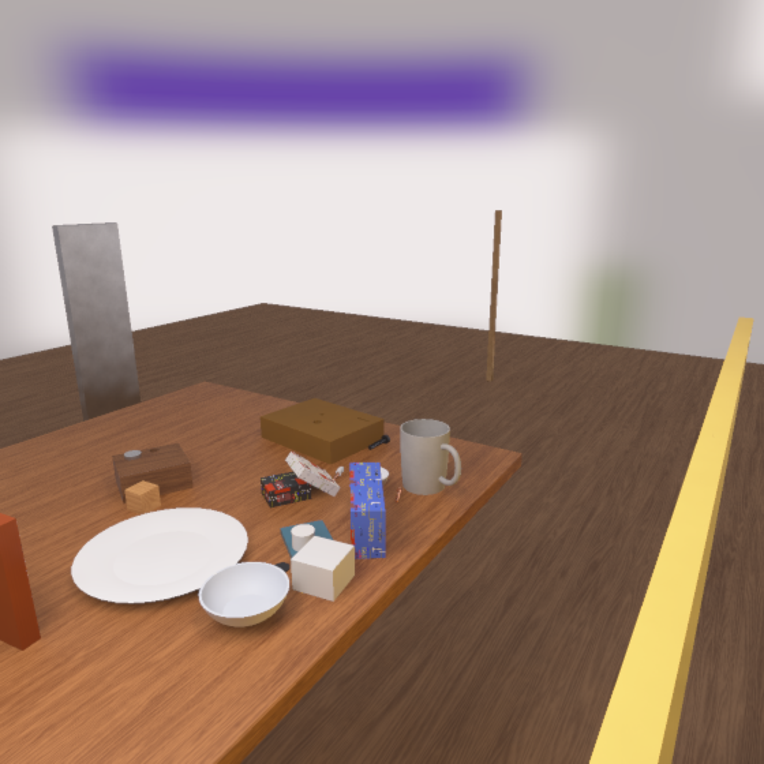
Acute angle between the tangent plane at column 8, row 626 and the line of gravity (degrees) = 0
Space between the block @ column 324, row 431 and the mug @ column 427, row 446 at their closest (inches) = 5.6
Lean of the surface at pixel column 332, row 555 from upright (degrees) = 89
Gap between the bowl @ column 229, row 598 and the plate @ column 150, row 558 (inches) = 0.6
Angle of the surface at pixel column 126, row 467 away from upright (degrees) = 89
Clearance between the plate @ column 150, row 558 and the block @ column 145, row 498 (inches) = 1.0
